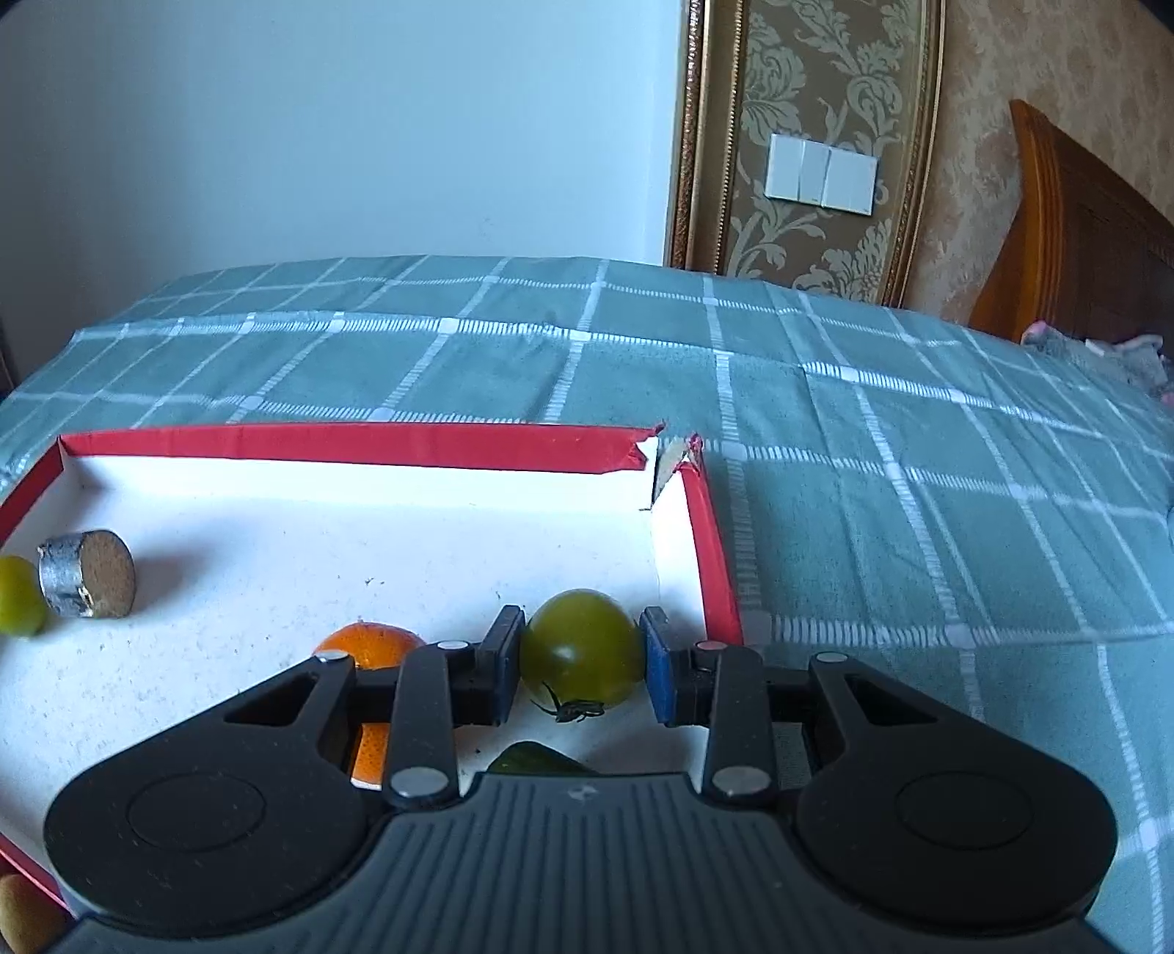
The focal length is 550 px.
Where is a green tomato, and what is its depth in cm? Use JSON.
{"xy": [581, 647], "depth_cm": 12.0}
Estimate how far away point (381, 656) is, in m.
0.119
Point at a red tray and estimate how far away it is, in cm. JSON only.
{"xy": [352, 445], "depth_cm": 20.0}
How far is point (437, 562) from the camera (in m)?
0.187
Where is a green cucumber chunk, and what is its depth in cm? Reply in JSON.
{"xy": [538, 760], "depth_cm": 11.1}
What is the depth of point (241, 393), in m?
0.283
